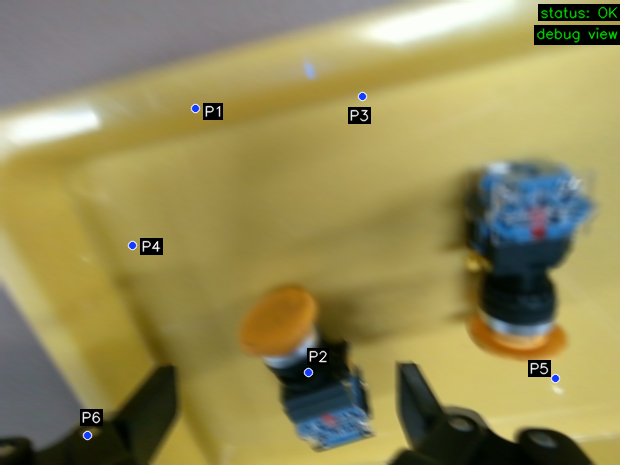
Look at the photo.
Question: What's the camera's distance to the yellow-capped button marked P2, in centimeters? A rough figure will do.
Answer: 17 cm

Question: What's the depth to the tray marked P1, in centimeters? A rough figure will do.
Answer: 13 cm

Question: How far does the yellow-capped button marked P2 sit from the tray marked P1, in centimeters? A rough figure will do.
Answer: 12 cm

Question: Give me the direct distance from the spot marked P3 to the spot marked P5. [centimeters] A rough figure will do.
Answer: 18 cm

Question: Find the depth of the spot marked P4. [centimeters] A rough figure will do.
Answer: 18 cm

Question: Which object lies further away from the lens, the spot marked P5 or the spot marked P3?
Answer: The spot marked P5

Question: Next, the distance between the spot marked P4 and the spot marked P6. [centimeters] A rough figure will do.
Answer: 9 cm

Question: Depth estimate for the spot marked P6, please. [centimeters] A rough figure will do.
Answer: 10 cm

